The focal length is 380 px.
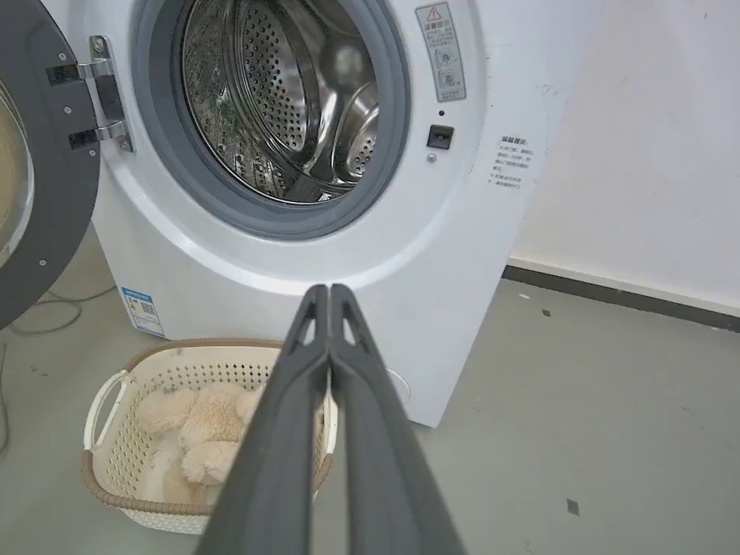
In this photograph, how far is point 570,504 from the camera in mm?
592

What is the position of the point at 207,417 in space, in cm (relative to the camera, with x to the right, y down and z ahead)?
(-21.8, 18.9, 48.7)

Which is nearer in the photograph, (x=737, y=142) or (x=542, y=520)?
(x=542, y=520)

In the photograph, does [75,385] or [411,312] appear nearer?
[411,312]

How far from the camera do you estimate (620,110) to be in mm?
760

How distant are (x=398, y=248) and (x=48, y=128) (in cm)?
42.8

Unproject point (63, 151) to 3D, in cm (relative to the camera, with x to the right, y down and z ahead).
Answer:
(-36.3, -15.1, 40.0)

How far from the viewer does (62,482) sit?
1.631 ft

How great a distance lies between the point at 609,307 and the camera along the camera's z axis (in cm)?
97.5

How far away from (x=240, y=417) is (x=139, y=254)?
1.032ft

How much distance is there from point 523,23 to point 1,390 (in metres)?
0.93

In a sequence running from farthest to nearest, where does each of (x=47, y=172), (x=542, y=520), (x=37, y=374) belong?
(x=37, y=374) → (x=542, y=520) → (x=47, y=172)

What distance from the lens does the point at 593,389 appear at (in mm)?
769

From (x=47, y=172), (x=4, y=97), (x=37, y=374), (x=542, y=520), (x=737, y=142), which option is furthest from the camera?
(x=737, y=142)

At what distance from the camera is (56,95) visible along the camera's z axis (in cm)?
37.3

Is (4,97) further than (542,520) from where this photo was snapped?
No

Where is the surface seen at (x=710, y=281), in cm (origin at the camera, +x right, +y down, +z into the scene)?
(74.6, 0.9, 89.7)

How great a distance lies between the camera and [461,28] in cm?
32.4

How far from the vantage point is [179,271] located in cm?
57.1

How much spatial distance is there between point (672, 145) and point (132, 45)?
92.8 cm

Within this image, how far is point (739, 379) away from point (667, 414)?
23.3cm

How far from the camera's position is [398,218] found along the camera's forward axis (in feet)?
1.46

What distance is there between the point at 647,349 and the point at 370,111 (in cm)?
77.1
